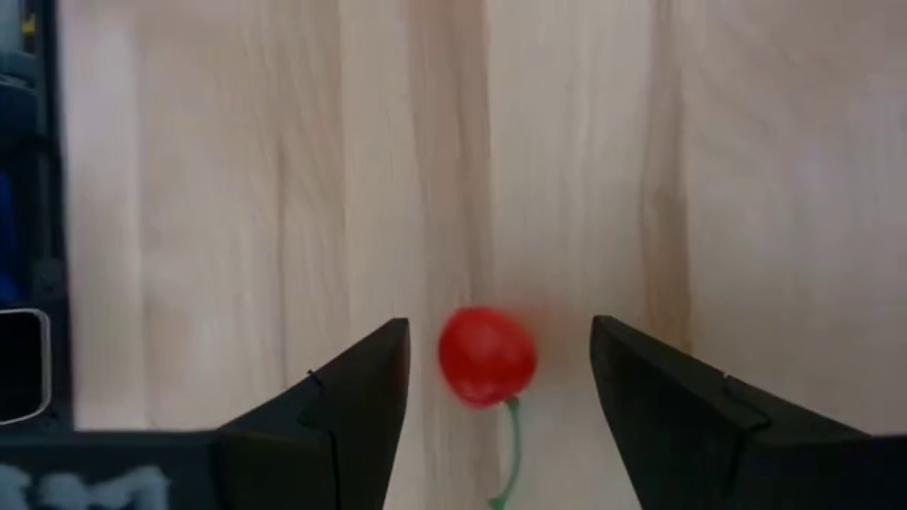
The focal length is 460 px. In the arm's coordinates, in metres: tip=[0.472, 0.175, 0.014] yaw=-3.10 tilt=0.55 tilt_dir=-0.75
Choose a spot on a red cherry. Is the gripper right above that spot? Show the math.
Red cherry: at (486, 349)
Where the gripper would land: (505, 333)
Gap right in the image: about -0.003 m
Gap up in the image: about -0.003 m
Image right, in the arm's axes = (cos(yaw), sin(yaw)) = (cos(-3.10), sin(-3.10)) = (-0.999, -0.042)
Image up, in the arm's axes = (-sin(yaw), cos(yaw)) = (0.042, -0.999)
Move = gap right * image right + gap up * image up = -0.003 * (-0.999, -0.042) + (-0.003) * (0.042, -0.999) = (0.003, 0.003) m
Target = tip + move = (0.472, 0.175) + (0.003, 0.003) = (0.475, 0.178) m
Distance to move = sqrt(0.003^2 + 0.003^2) = 0.004 m
Lined up (within 0.02 m)? 0.004 < 0.02, so yes
